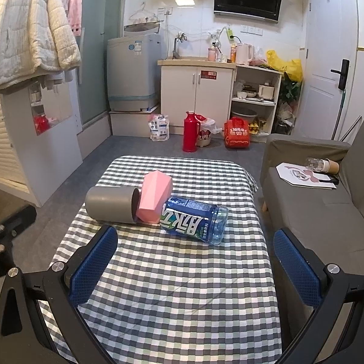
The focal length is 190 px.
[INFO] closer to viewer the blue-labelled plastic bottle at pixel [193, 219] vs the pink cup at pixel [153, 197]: the blue-labelled plastic bottle
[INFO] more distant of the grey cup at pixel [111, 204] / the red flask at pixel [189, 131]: the red flask
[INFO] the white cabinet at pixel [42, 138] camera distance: 0.929 m
